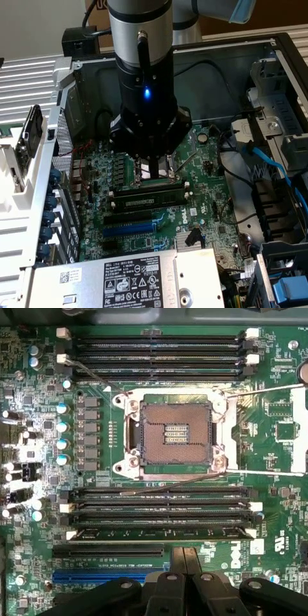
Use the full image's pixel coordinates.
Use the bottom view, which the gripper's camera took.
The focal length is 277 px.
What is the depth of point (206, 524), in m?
0.229
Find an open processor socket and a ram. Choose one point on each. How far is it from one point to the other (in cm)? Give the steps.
Open processor socket: pixel (175, 432), depth ~ 23.0 cm
Ram: pixel (161, 533), depth ~ 22.4 cm
Gap across the image ~ 8.3 cm
Depth gap = 23.0 - 22.4 = 0.6 cm
Straight-line distance = sqrt(gap across the image**2 + depth gap**2) = sqrt(8.3**2 + 0.6**2) = 8.3 cm
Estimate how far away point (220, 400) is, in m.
0.227
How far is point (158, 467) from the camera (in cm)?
23.0
